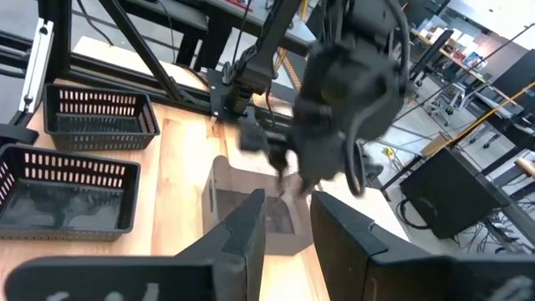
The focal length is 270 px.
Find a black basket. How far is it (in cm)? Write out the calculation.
Pixel: (69, 192)
Edges: (68, 239), (70, 153)
Span in pixels = √((70 - 68)² + (239 - 153)²) = 86 px
Actual span ≈ 11.2 cm
Depth = focal length · actual span / span in pixels = 270 · 11.2 / 86 = 35.2 cm
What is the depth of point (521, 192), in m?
2.301
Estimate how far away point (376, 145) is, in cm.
298.9
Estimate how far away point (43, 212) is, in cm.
34.2
